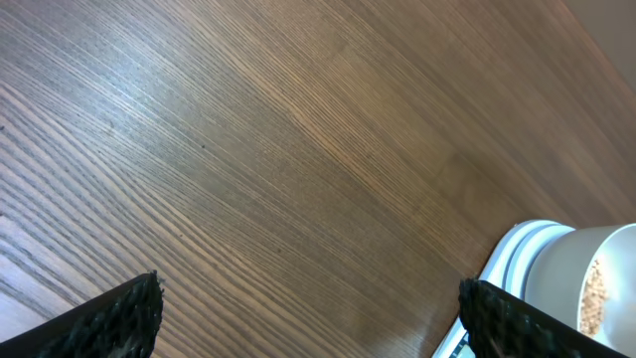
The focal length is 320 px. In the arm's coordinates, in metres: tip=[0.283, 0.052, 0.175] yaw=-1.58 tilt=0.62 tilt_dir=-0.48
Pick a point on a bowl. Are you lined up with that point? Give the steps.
Bowl: pixel (557, 276)
Where the gripper would land if lowered straight down: (247, 238)
Gap right in the picture ≈ 0.266 m
Gap up in the picture ≈ -0.033 m
Picture right, in the arm's axes = (cos(yaw), sin(yaw)) = (cos(-1.58), sin(-1.58)) = (-0.009, -1.000)
Picture up, in the arm's axes = (-sin(yaw), cos(yaw)) = (1.000, -0.009)
Move = gap right × picture right + gap up × picture up = 0.266 × (-0.009, -1.000) + (-0.033) × (1.000, -0.009) = (-0.035, -0.266) m
Target = tip + move = (0.283, 0.052) + (-0.035, -0.266) = (0.248, -0.214) m
Length of the move = √((-0.035)² + (-0.266)²) = 0.268 m
Lined up (within 0.02 m)? 0.268 ≥ 0.02, so no
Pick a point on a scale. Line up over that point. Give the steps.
Scale: pixel (533, 234)
Where the gripper would land if lowered straight down: (247, 238)
Gap right in the picture ≈ 0.296 m
Gap up in the picture ≈ 0.002 m
Picture right, in the arm's axes = (cos(yaw), sin(yaw)) = (cos(-1.58), sin(-1.58)) = (-0.009, -1.000)
Picture up, in the arm's axes = (-sin(yaw), cos(yaw)) = (1.000, -0.009)
Move = gap right × picture right + gap up × picture up = 0.296 × (-0.009, -1.000) + 0.002 × (1.000, -0.009) = (-0.001, -0.296) m
Target = tip + move = (0.283, 0.052) + (-0.001, -0.296) = (0.282, -0.244) m
Length of the move = √((-0.001)² + (-0.296)²) = 0.296 m
Lined up to begin with (within 0.02 m)? 0.296 ≥ 0.02, so no
